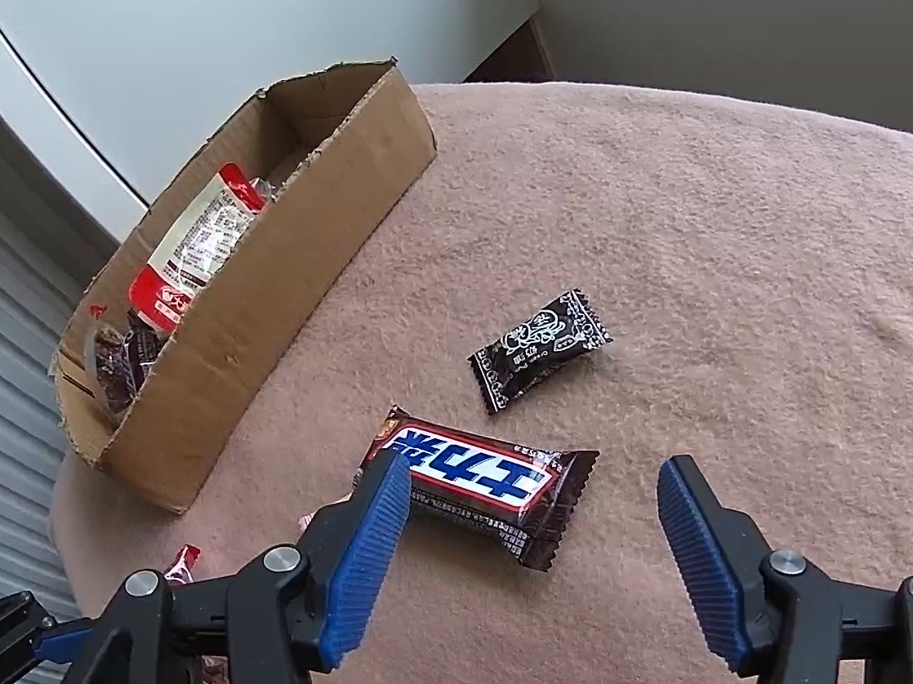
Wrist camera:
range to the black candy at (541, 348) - 17.5cm.
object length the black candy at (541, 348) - 5.0cm.
